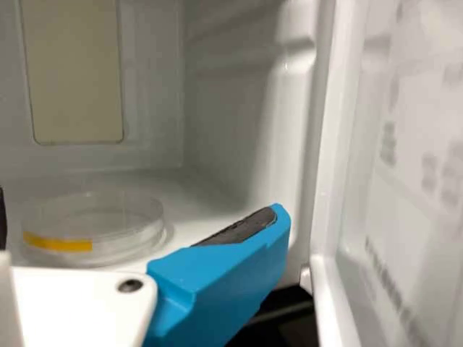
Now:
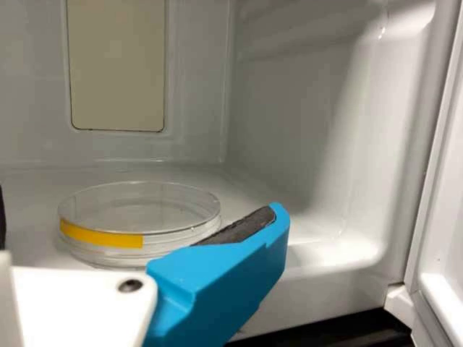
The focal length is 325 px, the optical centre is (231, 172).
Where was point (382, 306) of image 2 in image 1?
[298, 282]
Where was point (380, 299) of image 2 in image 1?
[296, 277]
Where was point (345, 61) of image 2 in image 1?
[263, 87]
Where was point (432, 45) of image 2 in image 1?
[315, 81]
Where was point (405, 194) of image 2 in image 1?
[306, 194]
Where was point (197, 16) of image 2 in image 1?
[147, 38]
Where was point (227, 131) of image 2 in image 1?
[182, 139]
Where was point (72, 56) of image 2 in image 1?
[32, 78]
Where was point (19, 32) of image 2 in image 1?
out of view
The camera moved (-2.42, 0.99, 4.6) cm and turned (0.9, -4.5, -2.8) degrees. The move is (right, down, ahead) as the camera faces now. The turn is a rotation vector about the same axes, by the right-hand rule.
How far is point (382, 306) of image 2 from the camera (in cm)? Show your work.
Match in image 1: (298, 282)
Lens distortion: small
With the camera's turn undone = (298, 282) rotated by (-0.9, 4.5, 2.8) degrees = (320, 294)
Shift in x = 320 - 382 = -62 px
Pixels from centre = 320 - 231 = 89 px
Depth = (focal length * move right - pixels from centre * move ahead) / shift = (325 * (-2.42) - 89 * 4.6) / (-62) = (-786.5 - 409.4) / (-62) = -1195.9 / (-62) = 19.3 cm
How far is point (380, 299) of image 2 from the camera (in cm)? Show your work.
Match in image 1: (296, 277)
Lens distortion: small
With the camera's turn undone = (296, 277) rotated by (-0.9, 4.5, 2.8) degrees = (318, 288)
Shift in x = 318 - 380 = -62 px
Pixels from centre = 318 - 231 = 87 px
Depth = (focal length * move right - pixels from centre * move ahead) / shift = (325 * (-2.42) - 87 * 4.6) / (-62) = (-786.5 - 400.2) / (-62) = -1186.7 / (-62) = 19.1 cm
